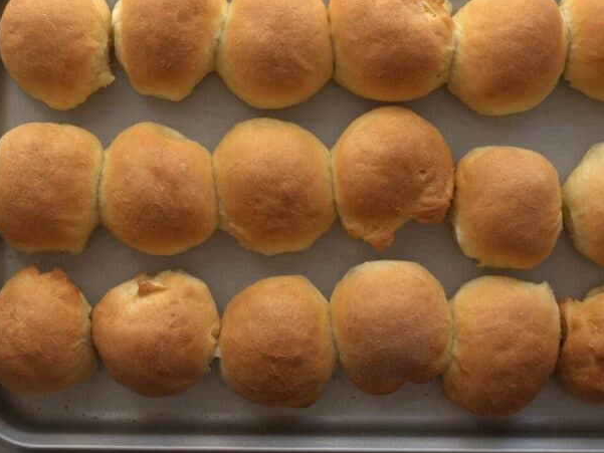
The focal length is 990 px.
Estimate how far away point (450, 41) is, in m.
0.541
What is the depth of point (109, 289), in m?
0.564
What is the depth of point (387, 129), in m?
0.533
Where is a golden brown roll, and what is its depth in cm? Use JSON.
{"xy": [391, 174], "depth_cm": 52.6}
